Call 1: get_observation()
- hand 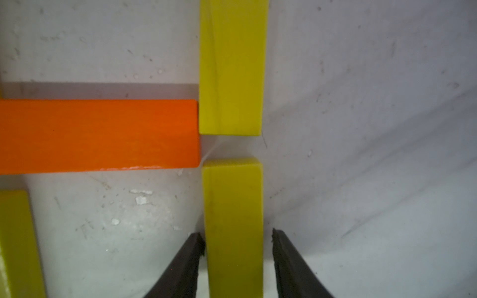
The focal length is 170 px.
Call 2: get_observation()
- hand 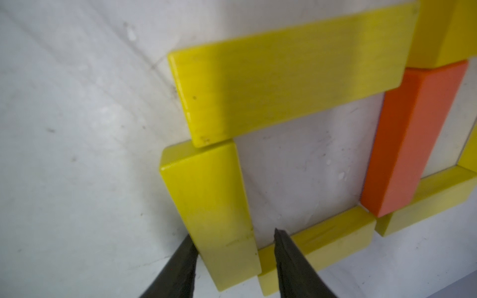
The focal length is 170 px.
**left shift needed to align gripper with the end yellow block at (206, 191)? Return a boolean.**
True

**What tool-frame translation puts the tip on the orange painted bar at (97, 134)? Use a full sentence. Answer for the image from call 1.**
Shift 2.3 in to the left, 2.4 in up and 0.0 in forward.

